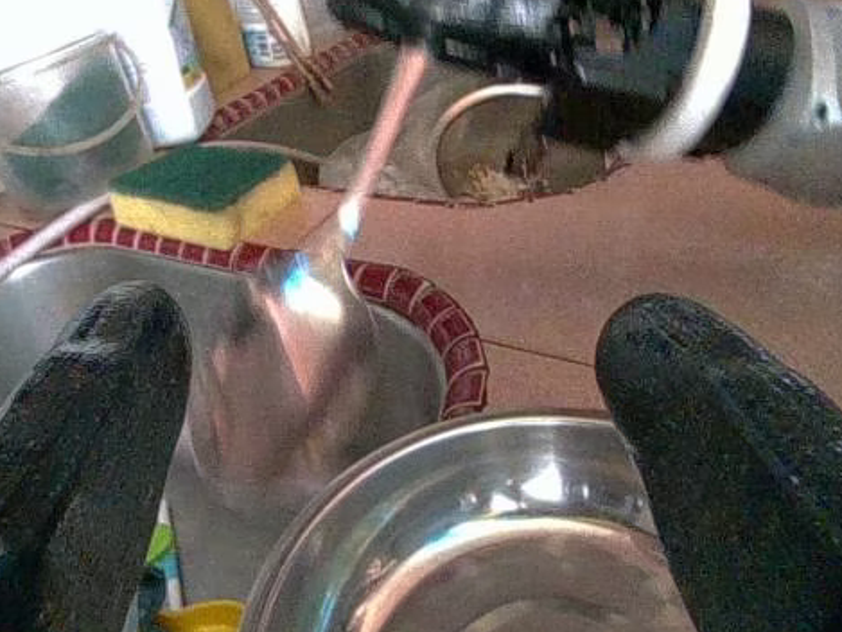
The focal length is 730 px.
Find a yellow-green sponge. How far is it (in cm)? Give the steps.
Position in the image: (205, 194)
Opposite edges: (116, 181), (288, 207)
Size in pixels = √((288 − 116)² + (207 − 181)²) = 174 px
Physical size ≈ 10.5 cm
Depth = focal length × physical size / size in pixels = 730 × 10.5 / 174 = 44.1 cm
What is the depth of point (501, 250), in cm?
34.5
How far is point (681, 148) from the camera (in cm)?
23.3
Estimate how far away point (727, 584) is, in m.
0.07
